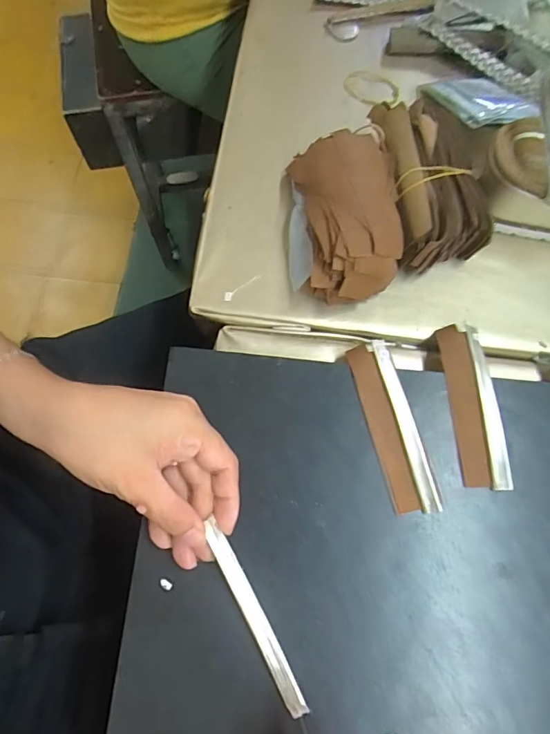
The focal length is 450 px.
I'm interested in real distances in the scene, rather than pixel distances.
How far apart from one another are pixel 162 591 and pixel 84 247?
118.8 cm

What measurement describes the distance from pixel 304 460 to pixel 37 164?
1.341 m

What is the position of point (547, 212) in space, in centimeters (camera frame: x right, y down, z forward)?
(21.4, -12.1, 35.5)

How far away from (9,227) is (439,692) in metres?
1.477

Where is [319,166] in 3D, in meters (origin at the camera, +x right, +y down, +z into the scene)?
(0.034, -0.154, 0.348)

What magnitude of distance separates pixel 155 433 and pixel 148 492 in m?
0.032

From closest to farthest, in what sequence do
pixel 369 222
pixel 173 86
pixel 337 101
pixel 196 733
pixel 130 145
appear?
pixel 196 733
pixel 369 222
pixel 337 101
pixel 173 86
pixel 130 145

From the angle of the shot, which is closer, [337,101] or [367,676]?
[367,676]

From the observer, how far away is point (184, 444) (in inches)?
9.79

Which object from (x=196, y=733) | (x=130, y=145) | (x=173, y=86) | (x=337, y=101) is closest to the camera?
(x=196, y=733)

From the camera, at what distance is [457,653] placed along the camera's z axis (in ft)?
0.885

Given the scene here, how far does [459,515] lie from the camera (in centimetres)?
29.6

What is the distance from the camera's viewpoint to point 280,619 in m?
0.271

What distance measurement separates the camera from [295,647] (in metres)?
0.267

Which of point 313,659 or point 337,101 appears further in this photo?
point 337,101

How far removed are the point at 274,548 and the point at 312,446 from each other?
0.228 ft

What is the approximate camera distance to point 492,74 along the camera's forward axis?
423 millimetres

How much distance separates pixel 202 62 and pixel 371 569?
67.6cm

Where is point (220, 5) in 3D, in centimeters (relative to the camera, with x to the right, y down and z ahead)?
(-7.3, -48.0, 60.1)

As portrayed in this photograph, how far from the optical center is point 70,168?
1.261 m

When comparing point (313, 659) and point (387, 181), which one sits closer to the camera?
point (313, 659)

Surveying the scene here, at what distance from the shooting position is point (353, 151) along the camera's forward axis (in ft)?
1.110

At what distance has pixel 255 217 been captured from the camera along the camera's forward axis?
0.384 metres
